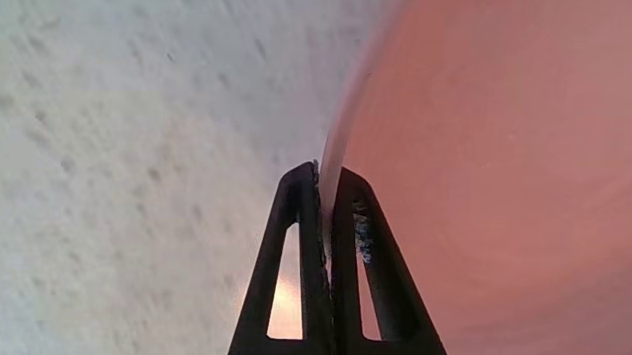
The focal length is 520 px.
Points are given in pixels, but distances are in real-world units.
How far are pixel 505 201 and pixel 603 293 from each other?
6.6cm

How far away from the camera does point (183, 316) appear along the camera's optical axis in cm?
15.9

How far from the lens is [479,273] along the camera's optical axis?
0.623 ft

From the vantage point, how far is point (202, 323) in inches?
6.45

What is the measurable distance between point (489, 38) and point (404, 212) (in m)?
0.05

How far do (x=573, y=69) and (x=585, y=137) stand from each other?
2.6 cm

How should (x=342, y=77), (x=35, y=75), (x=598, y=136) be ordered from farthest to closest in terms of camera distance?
(x=598, y=136) → (x=342, y=77) → (x=35, y=75)

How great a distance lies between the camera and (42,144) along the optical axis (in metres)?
0.12

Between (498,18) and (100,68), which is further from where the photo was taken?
(498,18)

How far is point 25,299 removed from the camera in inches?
5.28

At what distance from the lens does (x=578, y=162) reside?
181 mm

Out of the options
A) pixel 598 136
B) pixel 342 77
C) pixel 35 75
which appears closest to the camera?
pixel 35 75

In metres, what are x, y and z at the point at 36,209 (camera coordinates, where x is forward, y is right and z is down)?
(0.123, -0.069, 0.008)

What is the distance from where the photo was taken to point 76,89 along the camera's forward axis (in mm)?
113

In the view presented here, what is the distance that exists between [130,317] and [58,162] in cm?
5.6

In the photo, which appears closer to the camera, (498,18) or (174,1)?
(174,1)

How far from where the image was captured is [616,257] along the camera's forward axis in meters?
0.21

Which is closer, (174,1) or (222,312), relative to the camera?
(174,1)

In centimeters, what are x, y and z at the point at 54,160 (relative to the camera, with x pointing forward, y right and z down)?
(11.9, -6.2, -0.4)

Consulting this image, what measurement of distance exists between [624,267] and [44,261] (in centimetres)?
20.4

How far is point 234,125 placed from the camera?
0.438ft

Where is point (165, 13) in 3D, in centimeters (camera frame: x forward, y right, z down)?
(11.4, -3.3, -3.6)

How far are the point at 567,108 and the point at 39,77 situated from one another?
0.15 m
